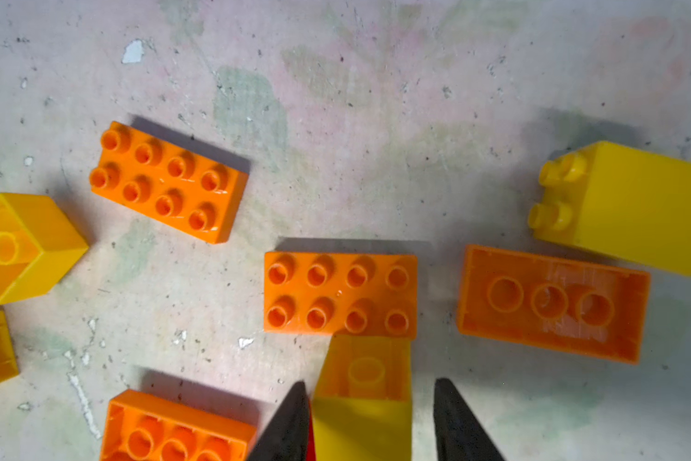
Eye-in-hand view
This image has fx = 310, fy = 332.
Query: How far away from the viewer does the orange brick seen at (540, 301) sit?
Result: Looks like 119 mm.
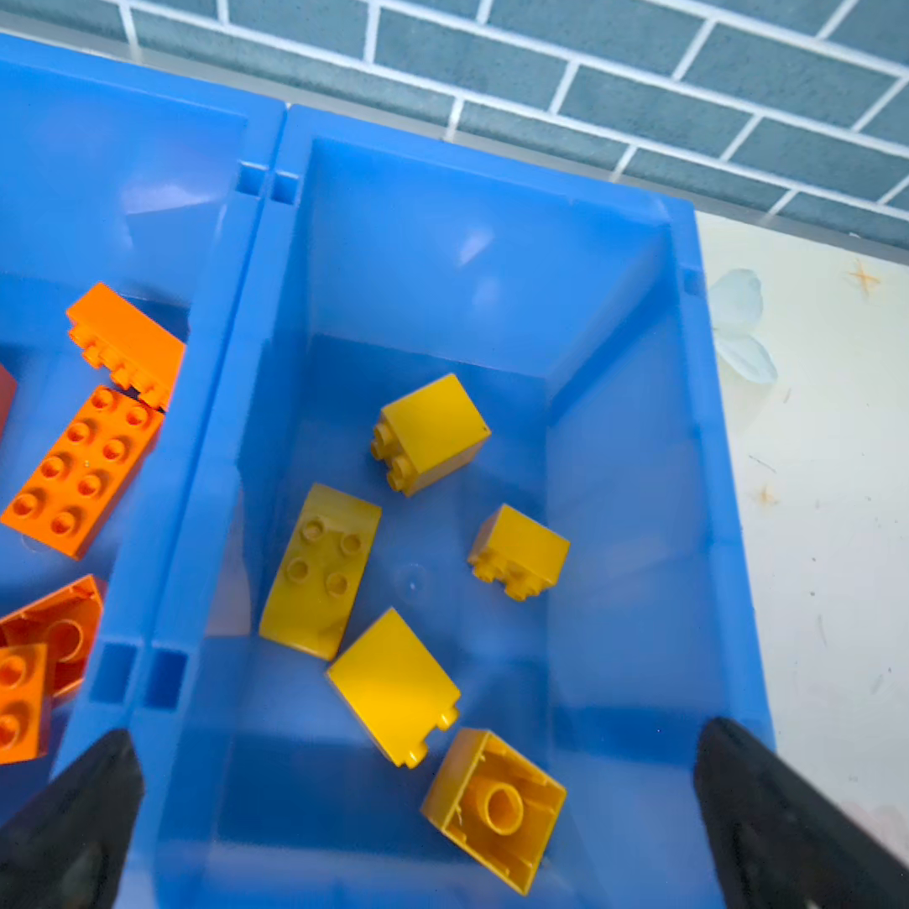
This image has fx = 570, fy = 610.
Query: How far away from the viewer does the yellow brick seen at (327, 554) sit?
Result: Looks like 231 mm.
